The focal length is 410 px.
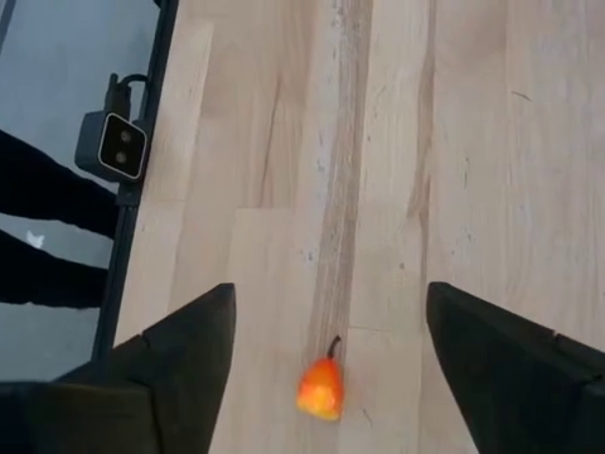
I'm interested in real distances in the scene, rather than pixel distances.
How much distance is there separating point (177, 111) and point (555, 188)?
292 millimetres

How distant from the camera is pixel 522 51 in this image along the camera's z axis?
0.277 m

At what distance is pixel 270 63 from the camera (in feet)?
1.098

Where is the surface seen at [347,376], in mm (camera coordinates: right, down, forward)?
(28, 95, 260)

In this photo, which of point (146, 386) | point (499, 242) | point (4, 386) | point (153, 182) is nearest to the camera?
point (4, 386)

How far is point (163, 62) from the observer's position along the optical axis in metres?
0.370

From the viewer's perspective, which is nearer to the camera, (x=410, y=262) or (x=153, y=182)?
(x=410, y=262)

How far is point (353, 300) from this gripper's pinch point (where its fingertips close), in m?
0.166

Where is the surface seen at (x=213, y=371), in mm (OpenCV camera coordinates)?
(-19, 30, 85)

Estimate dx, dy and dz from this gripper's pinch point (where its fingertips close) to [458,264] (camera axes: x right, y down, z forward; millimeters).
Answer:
(90, 4, 148)

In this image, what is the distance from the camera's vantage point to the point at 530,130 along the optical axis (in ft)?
0.865

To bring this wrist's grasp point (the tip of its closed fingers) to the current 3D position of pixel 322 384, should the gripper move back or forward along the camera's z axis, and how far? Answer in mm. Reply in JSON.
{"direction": "forward", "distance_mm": 129}

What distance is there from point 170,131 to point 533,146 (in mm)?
276

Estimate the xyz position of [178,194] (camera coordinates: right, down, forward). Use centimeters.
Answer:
(-10.2, -2.6, 33.1)

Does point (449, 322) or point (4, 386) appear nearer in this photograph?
point (4, 386)

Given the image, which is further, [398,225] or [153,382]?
[398,225]

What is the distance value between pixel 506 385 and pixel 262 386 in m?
0.225

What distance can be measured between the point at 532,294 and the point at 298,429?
0.544 ft

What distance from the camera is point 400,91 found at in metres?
0.296

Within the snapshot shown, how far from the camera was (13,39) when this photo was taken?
183.4 cm

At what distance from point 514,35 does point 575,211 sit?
0.127 meters

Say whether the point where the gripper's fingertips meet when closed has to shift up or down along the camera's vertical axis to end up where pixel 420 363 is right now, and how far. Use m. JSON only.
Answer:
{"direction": "down", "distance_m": 0.064}

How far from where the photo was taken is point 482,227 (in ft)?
0.848

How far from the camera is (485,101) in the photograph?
0.907 feet

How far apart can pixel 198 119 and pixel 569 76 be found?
27.0 cm

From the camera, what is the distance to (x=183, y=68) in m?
0.361

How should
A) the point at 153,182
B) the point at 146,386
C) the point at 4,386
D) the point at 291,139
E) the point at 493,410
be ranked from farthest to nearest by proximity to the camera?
the point at 153,182 → the point at 291,139 → the point at 493,410 → the point at 146,386 → the point at 4,386
